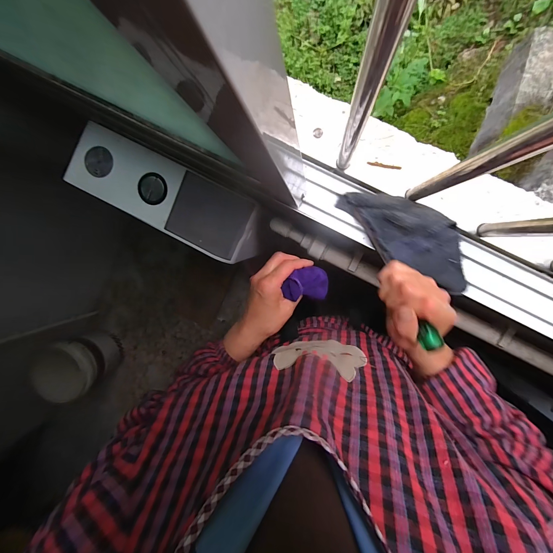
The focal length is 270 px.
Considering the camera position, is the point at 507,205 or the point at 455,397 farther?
the point at 507,205

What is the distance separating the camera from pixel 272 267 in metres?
0.392

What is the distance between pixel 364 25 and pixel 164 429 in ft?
9.563

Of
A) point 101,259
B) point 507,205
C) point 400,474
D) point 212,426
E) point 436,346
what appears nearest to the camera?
point 400,474

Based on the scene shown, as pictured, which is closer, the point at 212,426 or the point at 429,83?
the point at 212,426

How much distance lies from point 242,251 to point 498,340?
47.1cm

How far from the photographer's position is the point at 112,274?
149.5cm

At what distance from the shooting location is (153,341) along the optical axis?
1519mm

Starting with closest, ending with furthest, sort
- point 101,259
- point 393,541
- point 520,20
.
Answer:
point 393,541 → point 101,259 → point 520,20

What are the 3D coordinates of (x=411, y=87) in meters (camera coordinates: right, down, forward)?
(1.037, -1.455, 2.097)

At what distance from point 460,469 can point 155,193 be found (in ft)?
1.752

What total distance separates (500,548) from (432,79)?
2.653 m

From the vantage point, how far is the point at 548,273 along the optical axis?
37.8cm

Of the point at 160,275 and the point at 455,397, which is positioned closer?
the point at 455,397

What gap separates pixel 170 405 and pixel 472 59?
2.678m

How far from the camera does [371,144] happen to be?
15.99 inches

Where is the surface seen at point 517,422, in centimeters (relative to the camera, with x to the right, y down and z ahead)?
(28.7, 17.4, 32.5)

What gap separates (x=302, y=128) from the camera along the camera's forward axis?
41.5cm

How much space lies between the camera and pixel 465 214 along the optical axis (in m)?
0.404

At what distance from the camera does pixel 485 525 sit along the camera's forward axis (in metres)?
0.167

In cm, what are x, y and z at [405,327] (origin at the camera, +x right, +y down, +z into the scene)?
(13.5, 5.3, 28.6)

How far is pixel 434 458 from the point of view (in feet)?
0.679

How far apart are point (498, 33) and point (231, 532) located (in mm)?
2819
